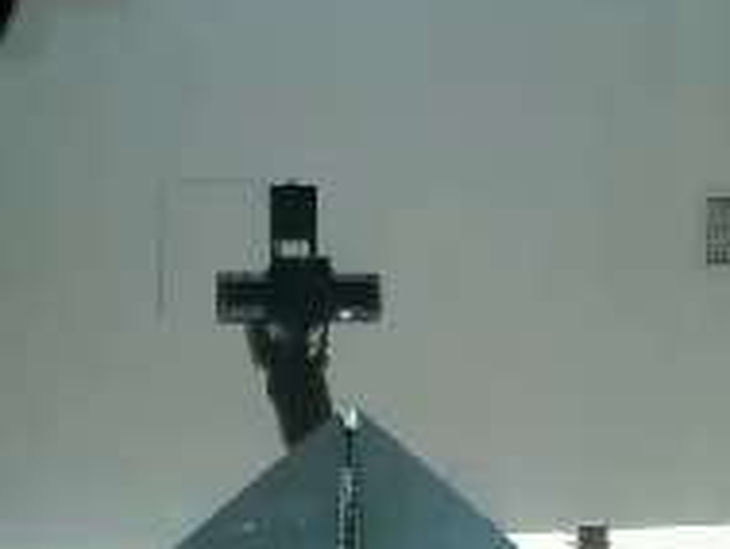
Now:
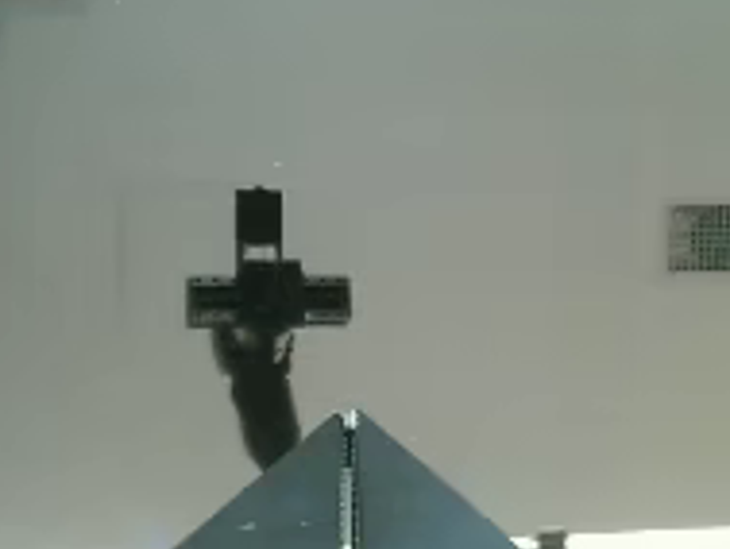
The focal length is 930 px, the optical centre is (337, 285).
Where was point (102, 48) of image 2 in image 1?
[137, 46]
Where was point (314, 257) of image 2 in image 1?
[347, 252]
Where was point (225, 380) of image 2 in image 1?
[261, 376]
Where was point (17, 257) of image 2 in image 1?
[54, 253]
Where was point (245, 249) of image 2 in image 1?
[279, 245]
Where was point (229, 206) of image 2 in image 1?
[264, 202]
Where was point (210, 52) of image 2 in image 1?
[244, 48]
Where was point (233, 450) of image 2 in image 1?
[268, 445]
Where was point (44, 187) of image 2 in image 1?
[80, 184]
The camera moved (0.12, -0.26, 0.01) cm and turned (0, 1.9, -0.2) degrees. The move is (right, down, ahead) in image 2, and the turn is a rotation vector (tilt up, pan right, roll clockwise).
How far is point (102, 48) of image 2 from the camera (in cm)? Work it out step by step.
In image 1: (137, 46)
Lens distortion: small
With the camera's turn undone = (137, 46) rotated by (0, -1.9, 0.2) degrees = (105, 43)
Parallax in y = 43 − 48 = -5 px, too small to triangulate
Estimated depth ≈ 43.0 cm
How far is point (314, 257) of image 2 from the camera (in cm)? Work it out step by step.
In image 1: (347, 252)
Lens distortion: small
With the camera's turn undone = (347, 252) rotated by (0, -1.9, 0.2) degrees = (316, 252)
Parallax in y = 252 − 257 = -5 px, too small to triangulate
Estimated depth ≈ 44.3 cm
